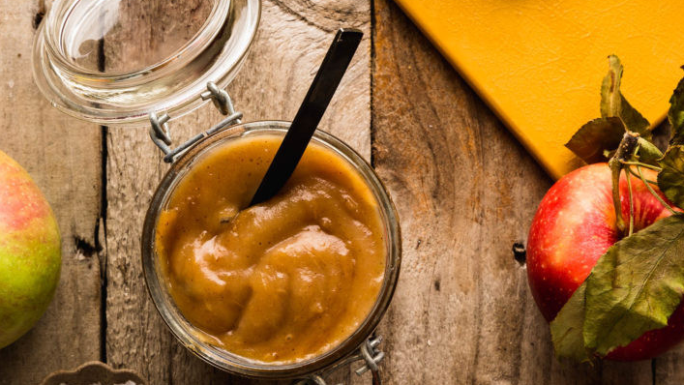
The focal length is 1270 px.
The apple butter in jar at [271, 254] is at a depth of 45.4 cm.
From the lens, pixel [136, 94] is about 47.5 cm away.
Measured from the camera, the glass jar at [172, 80] is 47.6 cm away.
The distance between the lens and the black spoon at [308, 113] is 43.4 cm.
The distance between the lens and pixel [13, 190] is 47.4 cm.
